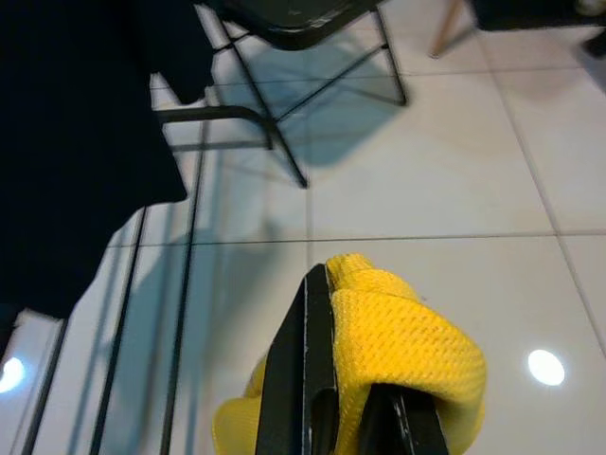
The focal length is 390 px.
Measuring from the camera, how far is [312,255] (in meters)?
0.853

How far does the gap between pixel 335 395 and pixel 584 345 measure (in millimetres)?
896

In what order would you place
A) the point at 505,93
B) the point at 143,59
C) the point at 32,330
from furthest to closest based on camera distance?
1. the point at 505,93
2. the point at 32,330
3. the point at 143,59

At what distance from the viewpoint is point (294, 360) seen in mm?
70

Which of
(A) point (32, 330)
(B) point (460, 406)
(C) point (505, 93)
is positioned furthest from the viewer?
(C) point (505, 93)

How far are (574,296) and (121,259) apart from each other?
3.238ft

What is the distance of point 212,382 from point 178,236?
0.340 metres

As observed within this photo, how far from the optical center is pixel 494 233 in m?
0.882

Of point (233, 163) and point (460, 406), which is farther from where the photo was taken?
point (233, 163)

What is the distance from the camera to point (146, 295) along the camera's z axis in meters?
0.844

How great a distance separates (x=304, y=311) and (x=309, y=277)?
0.012 m

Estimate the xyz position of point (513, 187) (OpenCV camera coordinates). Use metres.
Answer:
(0.515, -0.107, 0.940)

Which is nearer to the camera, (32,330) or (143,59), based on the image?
(143,59)

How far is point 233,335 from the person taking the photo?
79.8cm

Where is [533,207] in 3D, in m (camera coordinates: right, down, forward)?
(0.544, -0.056, 0.907)

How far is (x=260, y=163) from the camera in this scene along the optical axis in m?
1.019

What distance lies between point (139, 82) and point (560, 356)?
33.86 inches

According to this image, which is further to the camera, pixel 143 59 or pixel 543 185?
pixel 543 185

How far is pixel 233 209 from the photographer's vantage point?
3.090 feet

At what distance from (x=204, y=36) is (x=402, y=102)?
0.749 meters

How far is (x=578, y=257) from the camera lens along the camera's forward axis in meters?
0.834

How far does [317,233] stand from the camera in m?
0.883

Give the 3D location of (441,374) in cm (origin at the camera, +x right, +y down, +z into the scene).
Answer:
(2.2, 2.4, 6.3)
